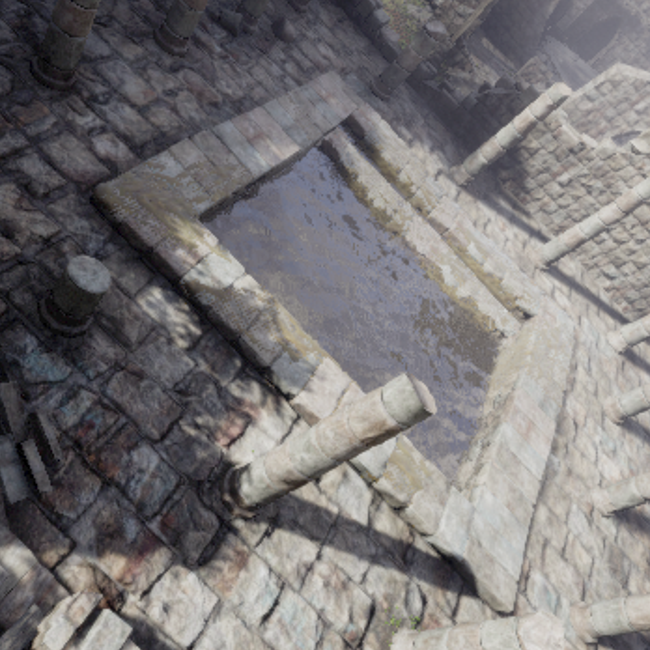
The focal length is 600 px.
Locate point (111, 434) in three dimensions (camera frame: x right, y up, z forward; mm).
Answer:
(-2743, -1398, 7203)

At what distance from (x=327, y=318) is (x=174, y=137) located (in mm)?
4481

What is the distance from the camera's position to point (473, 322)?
51.9 feet

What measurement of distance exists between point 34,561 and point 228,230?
7.29 m

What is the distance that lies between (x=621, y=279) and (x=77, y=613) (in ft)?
67.6

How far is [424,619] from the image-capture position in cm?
914

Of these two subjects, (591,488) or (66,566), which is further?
(591,488)

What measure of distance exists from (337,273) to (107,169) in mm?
5204

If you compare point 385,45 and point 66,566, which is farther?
point 385,45

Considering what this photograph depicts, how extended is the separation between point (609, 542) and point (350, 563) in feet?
25.7

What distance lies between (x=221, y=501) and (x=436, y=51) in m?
26.9

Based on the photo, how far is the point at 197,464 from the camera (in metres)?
7.82

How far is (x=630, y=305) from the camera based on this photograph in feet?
72.2

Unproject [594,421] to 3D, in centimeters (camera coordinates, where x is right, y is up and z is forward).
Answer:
(668, -257, 1644)

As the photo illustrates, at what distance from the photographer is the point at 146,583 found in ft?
21.2

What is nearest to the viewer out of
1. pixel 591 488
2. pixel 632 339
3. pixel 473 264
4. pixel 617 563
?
pixel 617 563

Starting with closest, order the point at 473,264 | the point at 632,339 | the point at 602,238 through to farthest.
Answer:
the point at 473,264
the point at 632,339
the point at 602,238

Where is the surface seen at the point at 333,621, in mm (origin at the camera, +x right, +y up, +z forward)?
(106, -4108, 7982)

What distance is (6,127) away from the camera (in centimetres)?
892

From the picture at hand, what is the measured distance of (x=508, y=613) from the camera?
1048cm

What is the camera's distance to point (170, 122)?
11546 millimetres

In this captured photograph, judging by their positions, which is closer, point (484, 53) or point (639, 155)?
point (639, 155)

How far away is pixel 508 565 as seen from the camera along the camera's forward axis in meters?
10.6
